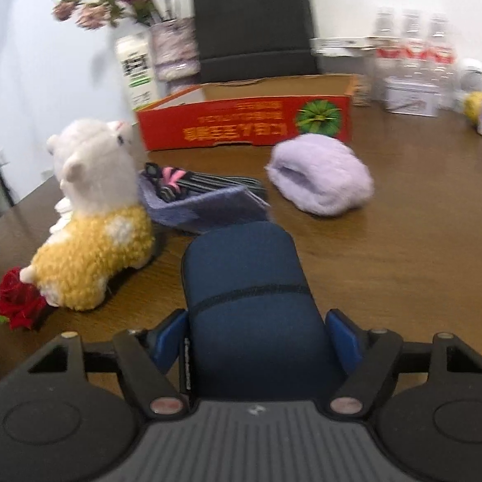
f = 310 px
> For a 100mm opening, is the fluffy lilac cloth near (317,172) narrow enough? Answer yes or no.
yes
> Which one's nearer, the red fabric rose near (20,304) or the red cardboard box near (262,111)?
red fabric rose
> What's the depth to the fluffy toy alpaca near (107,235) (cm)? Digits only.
18.5
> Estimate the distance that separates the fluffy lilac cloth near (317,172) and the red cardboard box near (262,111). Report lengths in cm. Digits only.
19.3
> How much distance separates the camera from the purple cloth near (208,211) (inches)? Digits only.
8.5
